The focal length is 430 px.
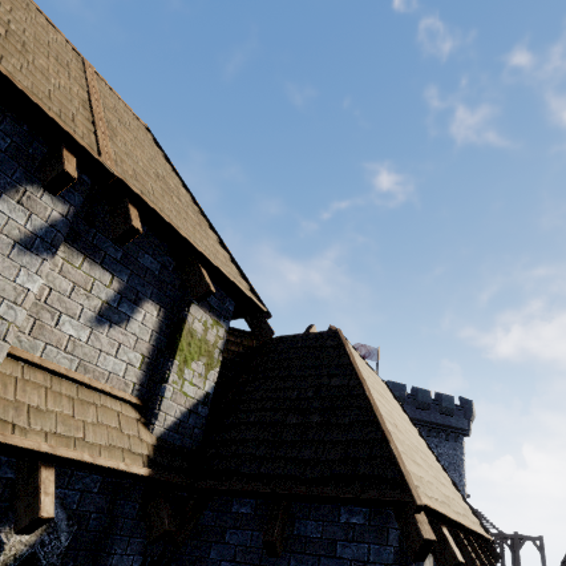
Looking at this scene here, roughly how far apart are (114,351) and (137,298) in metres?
0.80

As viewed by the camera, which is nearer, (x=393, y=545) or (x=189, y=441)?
(x=393, y=545)

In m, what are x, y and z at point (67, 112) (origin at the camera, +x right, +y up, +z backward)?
(-2.39, 1.88, -5.40)

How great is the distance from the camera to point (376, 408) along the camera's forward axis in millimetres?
5492

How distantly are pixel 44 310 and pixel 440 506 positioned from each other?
17.3ft

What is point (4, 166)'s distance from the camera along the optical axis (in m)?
4.65

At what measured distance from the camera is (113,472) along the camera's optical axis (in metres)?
4.59

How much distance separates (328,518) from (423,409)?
33.8 metres

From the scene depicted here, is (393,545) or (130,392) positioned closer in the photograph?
(393,545)

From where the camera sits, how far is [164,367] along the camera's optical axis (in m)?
6.01

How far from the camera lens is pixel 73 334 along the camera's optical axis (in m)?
5.13

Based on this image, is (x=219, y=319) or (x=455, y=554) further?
(x=219, y=319)

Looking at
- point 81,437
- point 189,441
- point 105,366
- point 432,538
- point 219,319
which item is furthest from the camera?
point 219,319

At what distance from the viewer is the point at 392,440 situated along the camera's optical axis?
4840 millimetres

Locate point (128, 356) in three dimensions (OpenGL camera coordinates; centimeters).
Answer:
(-194, -99, -569)

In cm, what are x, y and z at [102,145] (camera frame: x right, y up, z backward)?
(-209, 159, -558)

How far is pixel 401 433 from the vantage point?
6390 millimetres

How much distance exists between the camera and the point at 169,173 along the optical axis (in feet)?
26.6

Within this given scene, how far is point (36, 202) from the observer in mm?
4846

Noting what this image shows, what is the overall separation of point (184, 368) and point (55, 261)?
83.0 inches

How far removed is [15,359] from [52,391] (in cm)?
47

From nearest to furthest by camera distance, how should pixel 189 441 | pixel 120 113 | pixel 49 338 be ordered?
1. pixel 49 338
2. pixel 189 441
3. pixel 120 113

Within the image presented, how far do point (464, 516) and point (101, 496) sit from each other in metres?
6.09
